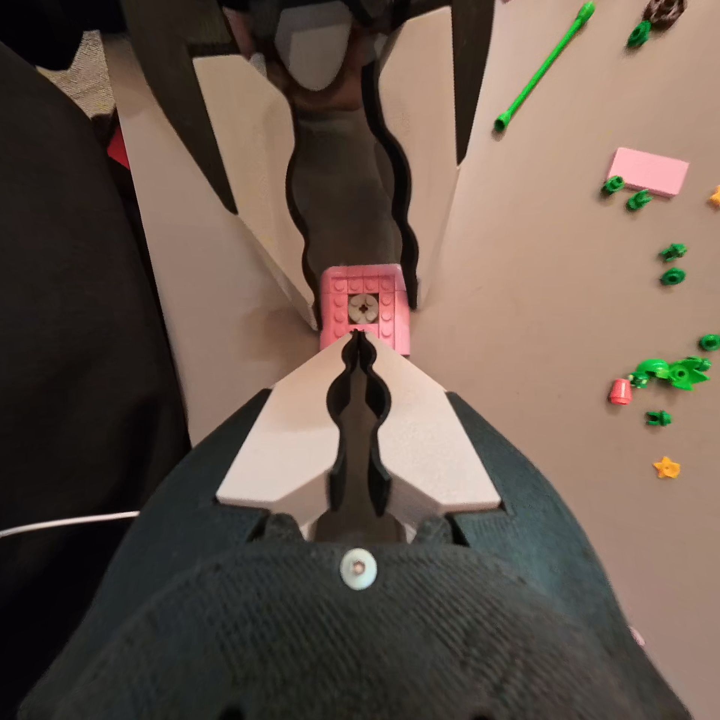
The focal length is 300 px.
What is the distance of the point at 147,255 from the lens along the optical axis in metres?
0.186

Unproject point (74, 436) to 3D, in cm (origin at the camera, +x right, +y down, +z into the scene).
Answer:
(-13.6, 3.6, 14.4)

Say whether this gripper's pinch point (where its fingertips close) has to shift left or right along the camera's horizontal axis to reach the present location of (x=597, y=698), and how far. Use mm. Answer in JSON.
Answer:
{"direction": "right", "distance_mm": 30}

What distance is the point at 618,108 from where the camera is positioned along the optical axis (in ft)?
0.494

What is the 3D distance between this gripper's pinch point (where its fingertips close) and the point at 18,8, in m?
0.273

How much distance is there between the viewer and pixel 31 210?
0.479 ft

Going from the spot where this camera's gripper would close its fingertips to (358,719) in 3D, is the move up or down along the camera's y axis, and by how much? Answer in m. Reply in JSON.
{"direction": "down", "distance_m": 0.058}

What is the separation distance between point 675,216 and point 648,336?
0.196 ft

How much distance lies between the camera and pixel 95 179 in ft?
0.561

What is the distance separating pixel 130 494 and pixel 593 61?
12.81 inches

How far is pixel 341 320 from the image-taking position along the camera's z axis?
0.515 feet

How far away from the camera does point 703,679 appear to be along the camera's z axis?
142mm

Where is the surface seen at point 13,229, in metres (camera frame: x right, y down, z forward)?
(-0.160, -0.060, 0.140)

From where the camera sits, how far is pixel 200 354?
0.573 ft

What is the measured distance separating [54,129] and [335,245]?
16.4cm

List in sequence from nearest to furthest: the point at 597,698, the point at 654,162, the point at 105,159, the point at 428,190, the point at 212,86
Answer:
the point at 597,698, the point at 212,86, the point at 428,190, the point at 654,162, the point at 105,159

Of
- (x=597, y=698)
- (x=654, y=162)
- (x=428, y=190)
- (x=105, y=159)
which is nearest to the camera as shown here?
(x=597, y=698)

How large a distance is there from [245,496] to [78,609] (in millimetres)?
172

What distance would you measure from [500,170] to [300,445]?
0.169 metres

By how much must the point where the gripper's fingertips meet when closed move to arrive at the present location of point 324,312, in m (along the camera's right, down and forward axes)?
(-0.019, -0.010, 0.007)

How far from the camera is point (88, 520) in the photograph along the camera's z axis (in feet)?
0.468

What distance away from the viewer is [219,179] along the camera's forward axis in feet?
0.333

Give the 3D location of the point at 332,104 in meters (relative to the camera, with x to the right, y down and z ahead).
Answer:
(-0.012, -0.111, 0.132)

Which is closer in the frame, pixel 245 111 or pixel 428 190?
pixel 245 111

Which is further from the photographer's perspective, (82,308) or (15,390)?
(82,308)

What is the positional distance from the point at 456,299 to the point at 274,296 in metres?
0.099

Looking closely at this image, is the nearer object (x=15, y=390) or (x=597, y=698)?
(x=597, y=698)
